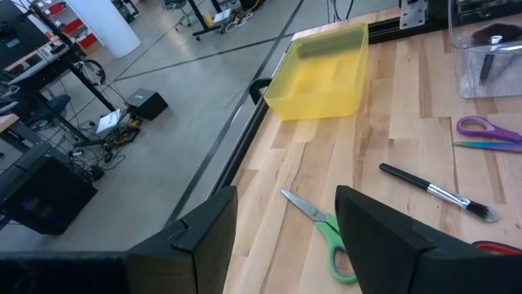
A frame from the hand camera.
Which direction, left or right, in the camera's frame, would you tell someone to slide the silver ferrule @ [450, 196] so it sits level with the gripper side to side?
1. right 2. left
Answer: 2.
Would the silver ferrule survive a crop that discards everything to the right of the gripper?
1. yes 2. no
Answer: 2.
